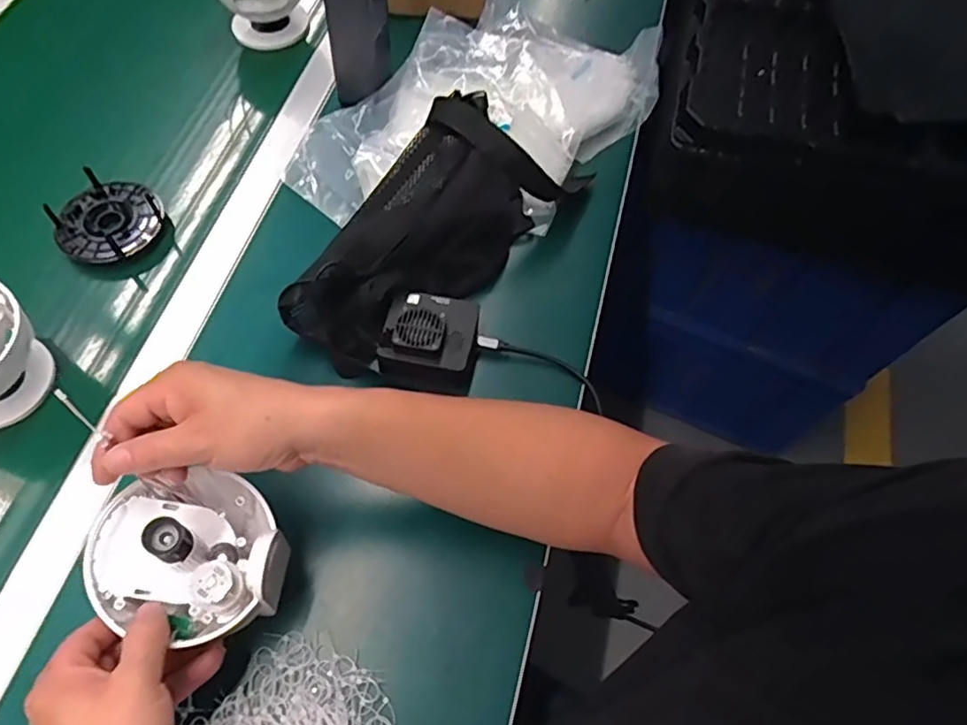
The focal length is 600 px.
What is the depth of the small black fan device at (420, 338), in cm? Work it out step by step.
Endpoints: (376, 350), (478, 350)
Real size ≈ 8.9 cm
Size in pixels = 478 - 376 = 102 px
Distance from the camera = focal length × real size / size in pixels = 600 × 8.9 / 102 = 52.4 cm
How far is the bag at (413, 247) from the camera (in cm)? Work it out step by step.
Endpoints: (514, 140), (329, 357)
Real size ≈ 25.6 cm
Size in pixels = √((514 - 329)² + (357 - 140)²) = 285 px
Distance from the camera = focal length × real size / size in pixels = 600 × 25.6 / 285 = 53.9 cm
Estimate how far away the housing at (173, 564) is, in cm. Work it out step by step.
Endpoints: (84, 556), (290, 556)
Real size ≈ 13.3 cm
Size in pixels = 290 - 84 = 206 px
Distance from the camera = focal length × real size / size in pixels = 600 × 13.3 / 206 = 38.7 cm
